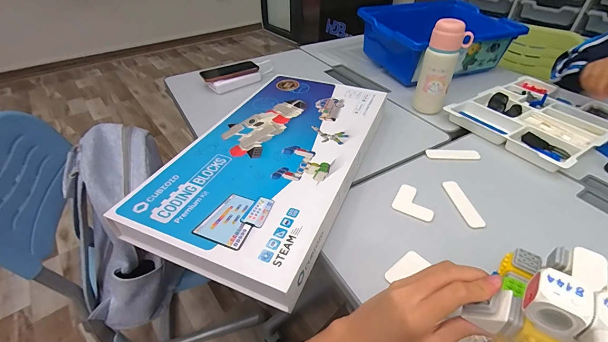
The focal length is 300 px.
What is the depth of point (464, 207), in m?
0.522
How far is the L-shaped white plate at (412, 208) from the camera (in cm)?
52.9
